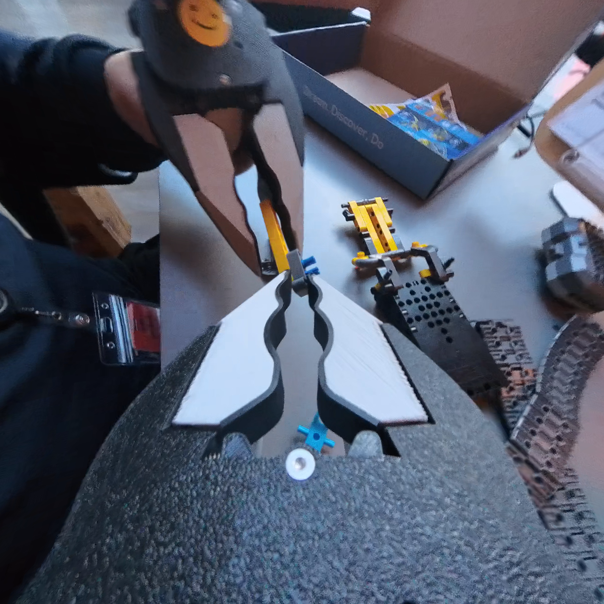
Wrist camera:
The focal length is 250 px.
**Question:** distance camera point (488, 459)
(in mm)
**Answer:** Roughly 56 millimetres

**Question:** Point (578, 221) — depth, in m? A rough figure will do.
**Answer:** Roughly 0.27 metres

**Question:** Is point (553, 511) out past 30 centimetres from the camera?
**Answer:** Nope

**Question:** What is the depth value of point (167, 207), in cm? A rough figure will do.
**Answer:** Roughly 28 centimetres

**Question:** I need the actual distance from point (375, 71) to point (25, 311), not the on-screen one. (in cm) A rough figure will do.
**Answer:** Roughly 63 centimetres

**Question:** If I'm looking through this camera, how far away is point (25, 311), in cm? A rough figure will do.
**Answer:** Roughly 17 centimetres

